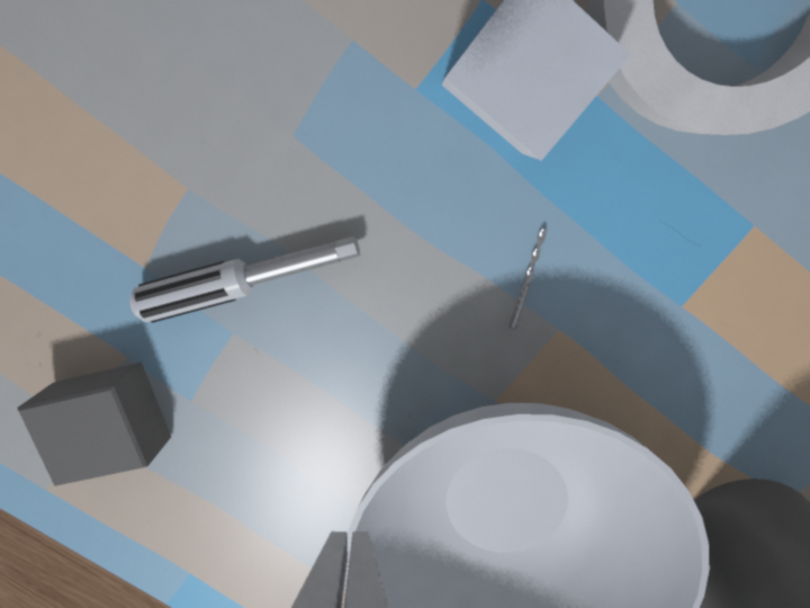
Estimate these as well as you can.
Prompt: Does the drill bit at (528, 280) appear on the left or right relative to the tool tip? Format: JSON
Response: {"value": "right"}

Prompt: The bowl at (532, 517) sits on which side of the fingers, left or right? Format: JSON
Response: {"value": "right"}

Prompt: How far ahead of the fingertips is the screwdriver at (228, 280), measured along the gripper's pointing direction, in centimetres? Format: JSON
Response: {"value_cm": 16.4}

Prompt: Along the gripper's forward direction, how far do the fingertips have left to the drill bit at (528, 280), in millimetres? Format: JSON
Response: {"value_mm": 174}

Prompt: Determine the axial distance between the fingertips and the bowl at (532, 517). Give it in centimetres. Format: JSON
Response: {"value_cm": 16.9}

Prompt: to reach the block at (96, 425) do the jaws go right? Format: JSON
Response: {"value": false}

